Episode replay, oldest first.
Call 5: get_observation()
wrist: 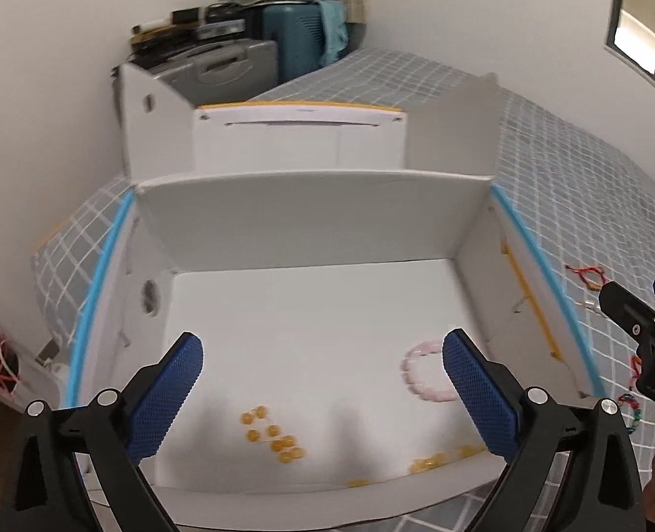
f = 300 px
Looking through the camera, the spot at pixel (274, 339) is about 26.4 centimetres away.
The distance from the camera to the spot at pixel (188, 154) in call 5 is 37.1 centimetres.
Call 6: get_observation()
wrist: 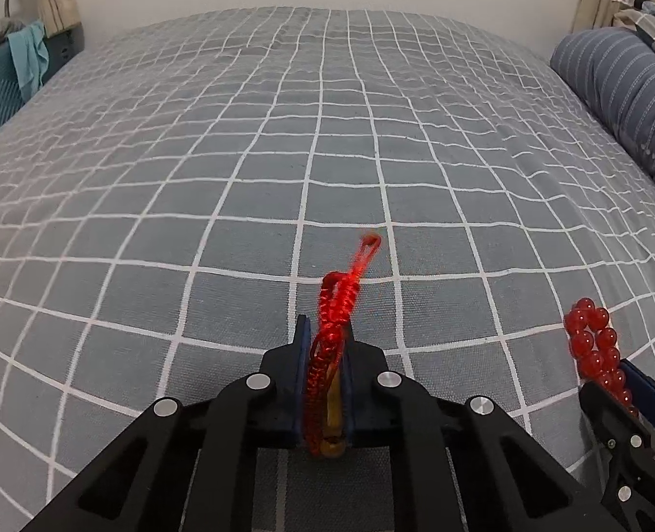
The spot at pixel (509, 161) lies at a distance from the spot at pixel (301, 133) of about 19.7 centimetres.
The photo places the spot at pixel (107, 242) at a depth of 14.3 centimetres.
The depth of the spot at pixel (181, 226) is 15.5 centimetres.
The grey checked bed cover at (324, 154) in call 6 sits 21.1 centimetres from the camera.
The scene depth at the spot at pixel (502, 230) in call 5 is 24.7 centimetres.
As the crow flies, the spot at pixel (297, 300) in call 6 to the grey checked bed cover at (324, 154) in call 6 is 12.8 centimetres.
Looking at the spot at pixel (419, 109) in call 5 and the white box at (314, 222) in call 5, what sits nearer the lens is the white box at (314, 222) in call 5.
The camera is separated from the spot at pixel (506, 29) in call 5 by 68.2 centimetres.
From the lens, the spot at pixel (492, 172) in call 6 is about 21.6 centimetres away.
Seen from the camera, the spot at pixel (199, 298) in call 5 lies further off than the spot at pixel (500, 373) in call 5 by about 20.4 centimetres.
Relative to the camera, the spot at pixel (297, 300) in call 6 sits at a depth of 13.0 centimetres.
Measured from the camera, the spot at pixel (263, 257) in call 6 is 14.4 centimetres away.
